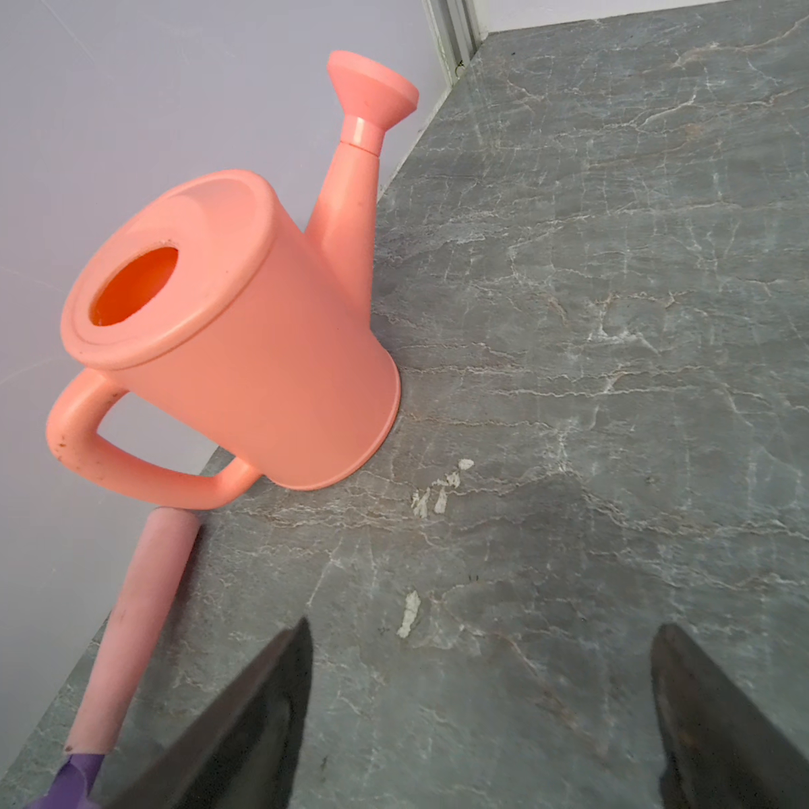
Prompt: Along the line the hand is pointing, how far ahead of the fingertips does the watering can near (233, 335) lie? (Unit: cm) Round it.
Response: 10 cm in the pointing direction.

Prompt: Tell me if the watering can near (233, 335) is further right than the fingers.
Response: No

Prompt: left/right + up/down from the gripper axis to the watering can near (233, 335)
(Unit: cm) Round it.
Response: It's 8 cm to the left and 3 cm up in the gripper's frame.

